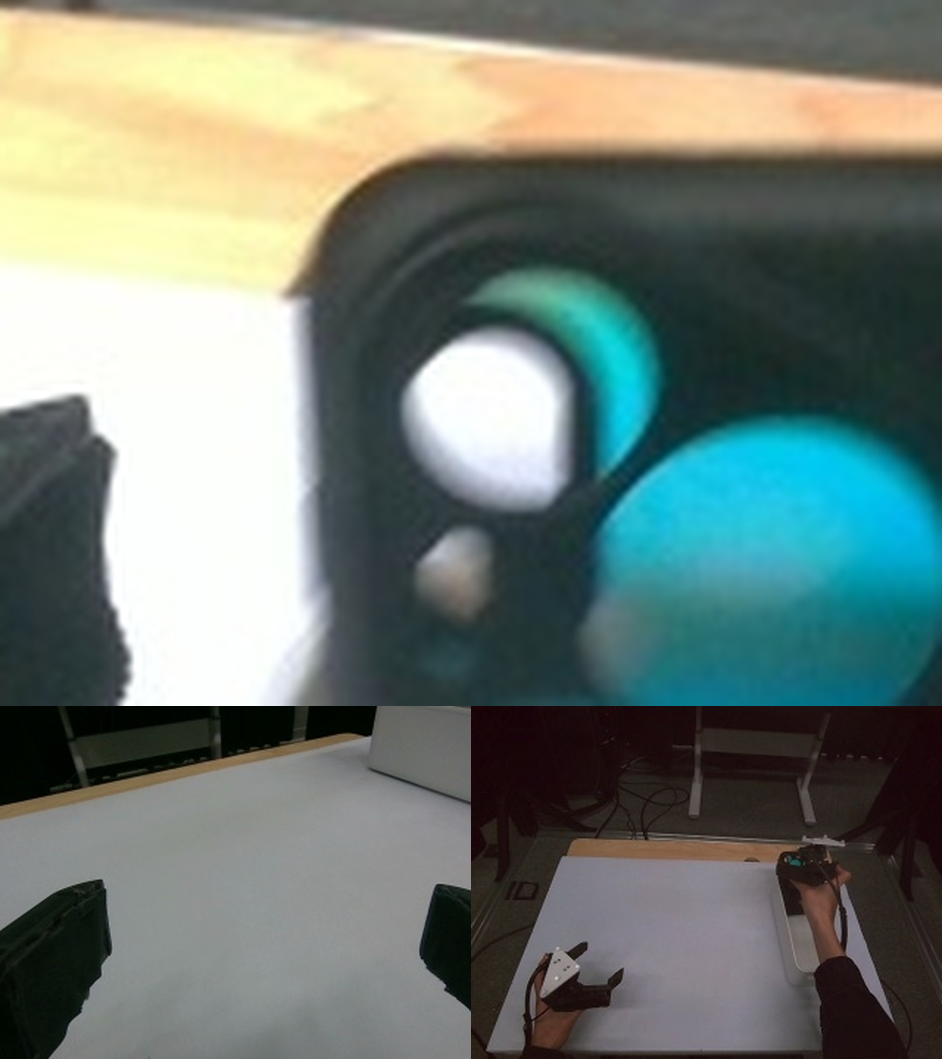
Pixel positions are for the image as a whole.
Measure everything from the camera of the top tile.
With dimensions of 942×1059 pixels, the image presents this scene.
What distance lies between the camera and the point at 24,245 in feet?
1.079

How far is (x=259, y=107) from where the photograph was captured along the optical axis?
0.353m

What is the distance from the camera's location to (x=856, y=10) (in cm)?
129.6

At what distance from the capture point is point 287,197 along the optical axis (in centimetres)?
33.5

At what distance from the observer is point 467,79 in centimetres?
35.7

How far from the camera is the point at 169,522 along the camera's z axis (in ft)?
0.866
